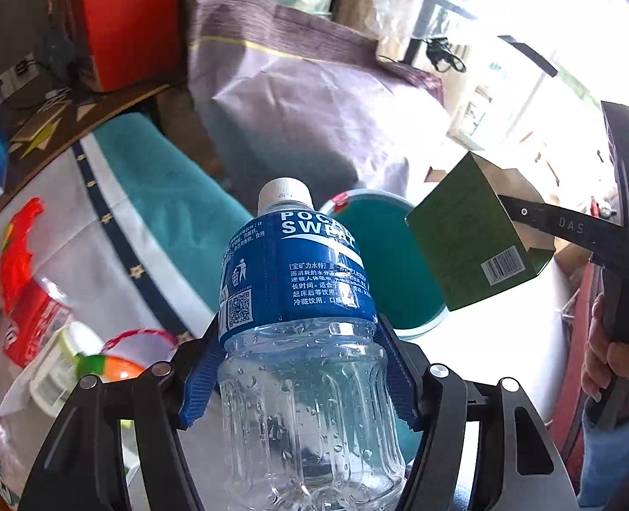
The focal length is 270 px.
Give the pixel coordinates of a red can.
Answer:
(35, 317)

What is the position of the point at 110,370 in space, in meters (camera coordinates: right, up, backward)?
(-0.151, -0.088, -0.140)

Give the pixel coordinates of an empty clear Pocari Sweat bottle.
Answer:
(301,360)

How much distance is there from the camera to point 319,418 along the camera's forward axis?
2.72 inches

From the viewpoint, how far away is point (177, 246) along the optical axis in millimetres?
247

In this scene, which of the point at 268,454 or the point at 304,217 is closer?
the point at 268,454

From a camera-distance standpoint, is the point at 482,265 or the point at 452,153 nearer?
the point at 482,265

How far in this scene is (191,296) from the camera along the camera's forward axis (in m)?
0.226

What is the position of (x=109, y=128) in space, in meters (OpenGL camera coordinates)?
(-0.354, 0.224, -0.318)

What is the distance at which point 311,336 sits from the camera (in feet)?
0.260

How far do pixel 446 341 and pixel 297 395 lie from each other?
2.803 feet

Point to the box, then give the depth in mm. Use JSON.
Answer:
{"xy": [474, 235], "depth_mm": 161}

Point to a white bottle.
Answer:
[64, 369]

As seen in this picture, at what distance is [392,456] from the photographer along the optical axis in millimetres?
67

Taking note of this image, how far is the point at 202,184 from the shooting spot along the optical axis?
0.290 metres

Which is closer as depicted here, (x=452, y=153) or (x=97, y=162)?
(x=97, y=162)

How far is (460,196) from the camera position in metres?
0.164

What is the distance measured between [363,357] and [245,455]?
2.04 inches

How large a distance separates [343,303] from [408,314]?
0.400 meters

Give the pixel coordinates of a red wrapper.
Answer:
(17, 253)

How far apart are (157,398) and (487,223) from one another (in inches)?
7.66

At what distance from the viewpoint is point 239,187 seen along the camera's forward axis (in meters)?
0.568
